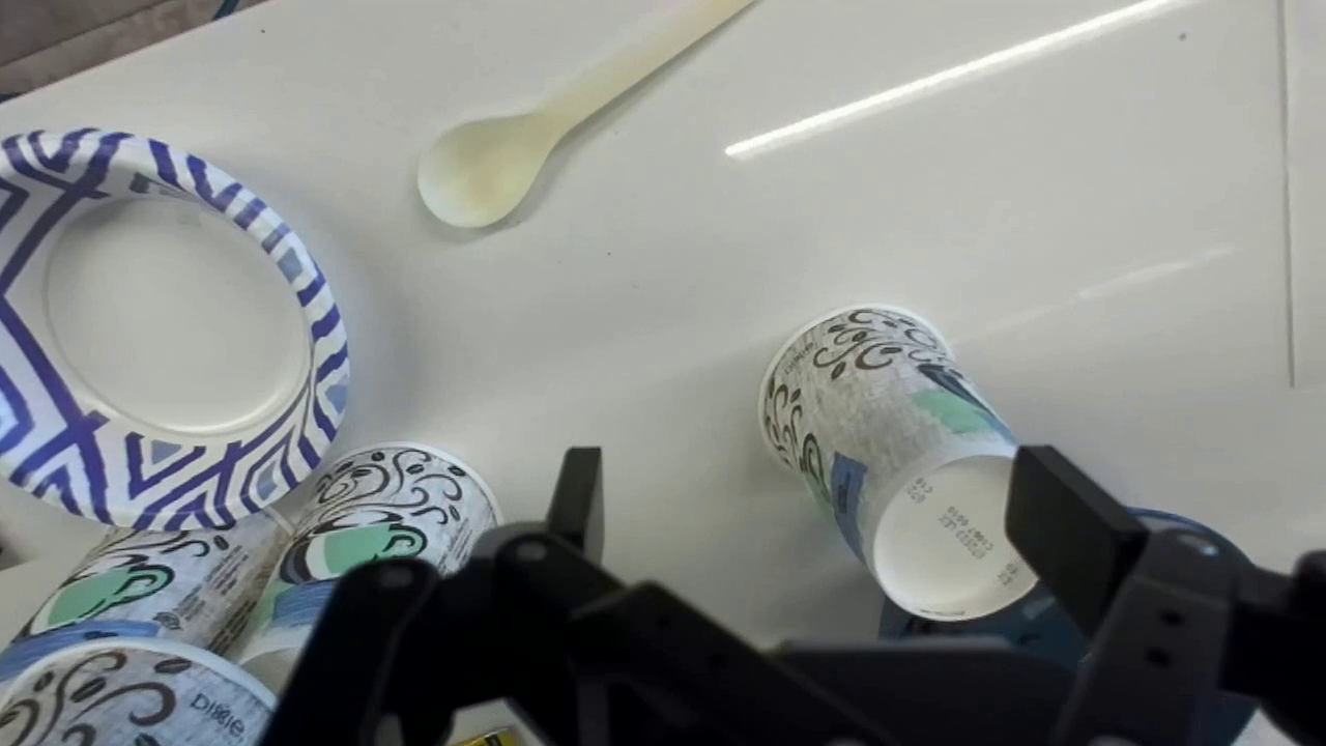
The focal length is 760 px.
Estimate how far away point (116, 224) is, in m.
0.29
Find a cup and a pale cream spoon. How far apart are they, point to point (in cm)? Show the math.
Cup: pixel (402, 504), depth ~ 30.1 cm
Pale cream spoon: pixel (481, 164), depth ~ 28.5 cm
Difference across the image ~ 13.5 cm
Depth difference = 30.1 - 28.5 = 1.6 cm
Distance = sqrt(difference across the image**2 + depth difference**2) = sqrt(13.5**2 + 1.6**2) = 13.6 cm
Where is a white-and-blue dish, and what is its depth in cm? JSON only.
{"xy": [131, 472], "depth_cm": 30.7}
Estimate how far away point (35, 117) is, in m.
0.28
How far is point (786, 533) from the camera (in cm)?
36.3
